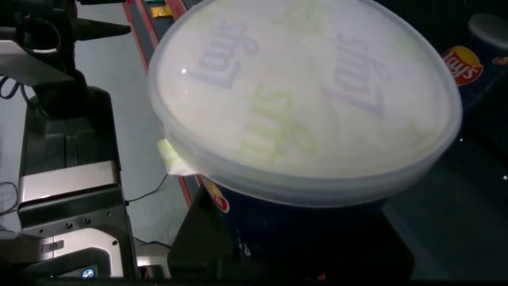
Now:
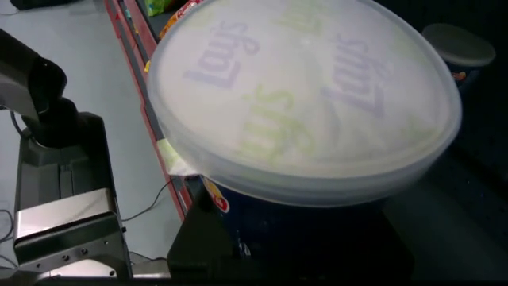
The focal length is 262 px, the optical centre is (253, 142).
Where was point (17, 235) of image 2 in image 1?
[22, 200]
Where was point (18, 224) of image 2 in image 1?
[23, 189]
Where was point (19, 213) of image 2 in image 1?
[24, 178]
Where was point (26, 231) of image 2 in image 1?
[31, 196]
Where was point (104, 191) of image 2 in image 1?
[109, 163]
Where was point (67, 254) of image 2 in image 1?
[70, 222]
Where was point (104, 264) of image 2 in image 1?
[107, 234]
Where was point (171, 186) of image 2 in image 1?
hidden
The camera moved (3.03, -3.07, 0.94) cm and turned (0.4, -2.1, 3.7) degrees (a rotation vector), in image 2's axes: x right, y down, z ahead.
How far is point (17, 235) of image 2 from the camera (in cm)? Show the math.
Match in image 1: (22, 200)
Lens distortion: small
With the camera's turn undone = (22, 200) rotated by (-0.4, 2.1, -3.7) degrees = (42, 214)
Shift in x = 42 - 17 = 25 px
Pixels from centre = 42 - 253 = -211 px
Depth = (focal length · move right - pixels from centre · move ahead) / shift = (262 · 3.03 - (-211) · 0.94) / 25 = (793.86 - (-198.34)) / 25 = 992.2 / 25 = 39.7 cm
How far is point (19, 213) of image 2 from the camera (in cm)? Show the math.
Match in image 1: (24, 178)
Lens distortion: small
With the camera's turn undone = (24, 178) rotated by (-0.4, 2.1, -3.7) degrees = (43, 193)
Shift in x = 43 - 19 = 24 px
Pixels from centre = 43 - 253 = -210 px
Depth = (focal length · move right - pixels from centre · move ahead) / shift = (262 · 3.03 - (-210) · 0.94) / 24 = (793.86 - (-197.4)) / 24 = 991.26 / 24 = 41.3 cm
